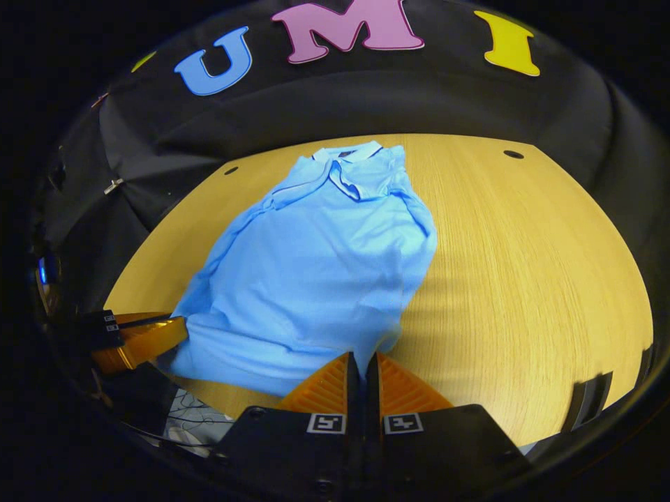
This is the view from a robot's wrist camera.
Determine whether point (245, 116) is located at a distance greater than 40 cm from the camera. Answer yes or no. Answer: Yes
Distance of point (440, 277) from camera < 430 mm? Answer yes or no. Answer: Yes
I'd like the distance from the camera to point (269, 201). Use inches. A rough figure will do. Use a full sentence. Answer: Looking through the camera, point (269, 201) is about 15 in away.
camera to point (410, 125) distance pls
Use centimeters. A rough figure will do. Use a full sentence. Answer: The distance from the camera to point (410, 125) is 53 cm.
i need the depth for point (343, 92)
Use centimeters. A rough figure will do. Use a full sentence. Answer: The range from the camera to point (343, 92) is 46 cm.
